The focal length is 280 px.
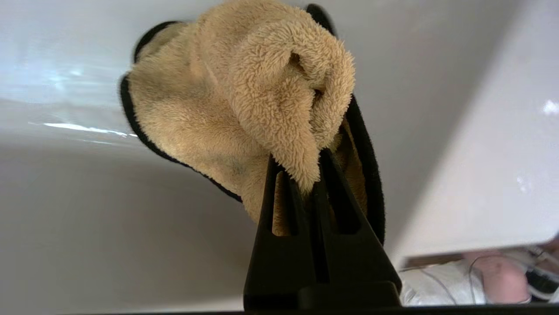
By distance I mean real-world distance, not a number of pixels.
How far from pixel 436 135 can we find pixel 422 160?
0.025 metres

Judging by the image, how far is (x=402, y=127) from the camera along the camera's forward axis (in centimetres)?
23.4

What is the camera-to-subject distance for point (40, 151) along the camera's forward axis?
0.660 feet

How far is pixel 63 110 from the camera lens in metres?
0.197

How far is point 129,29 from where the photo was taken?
18.5 centimetres

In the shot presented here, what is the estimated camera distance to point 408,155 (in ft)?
0.805

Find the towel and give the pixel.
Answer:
(244, 109)

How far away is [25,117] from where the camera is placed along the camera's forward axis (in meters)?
0.195

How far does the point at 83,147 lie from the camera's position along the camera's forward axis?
0.211 m

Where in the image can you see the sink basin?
(87, 210)

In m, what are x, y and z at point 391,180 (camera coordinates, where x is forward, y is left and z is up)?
(0.249, -0.098, -0.019)

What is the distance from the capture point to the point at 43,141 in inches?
7.91

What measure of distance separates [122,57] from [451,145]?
277 millimetres

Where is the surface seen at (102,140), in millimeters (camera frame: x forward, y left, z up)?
(215, 137, 14)
